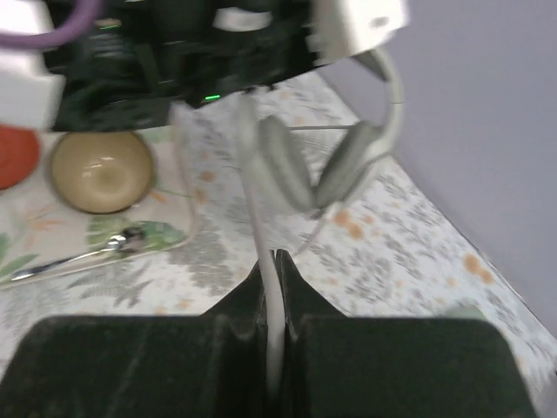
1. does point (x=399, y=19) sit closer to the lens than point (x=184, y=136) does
Yes.
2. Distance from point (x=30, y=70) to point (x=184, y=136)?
~39.2 cm.
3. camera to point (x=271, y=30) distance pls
~25.3 cm.
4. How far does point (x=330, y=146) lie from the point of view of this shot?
~64.8 cm.
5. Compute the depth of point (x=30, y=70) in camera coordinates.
~17.8 cm.
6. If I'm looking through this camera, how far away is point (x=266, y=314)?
~8.0 cm.
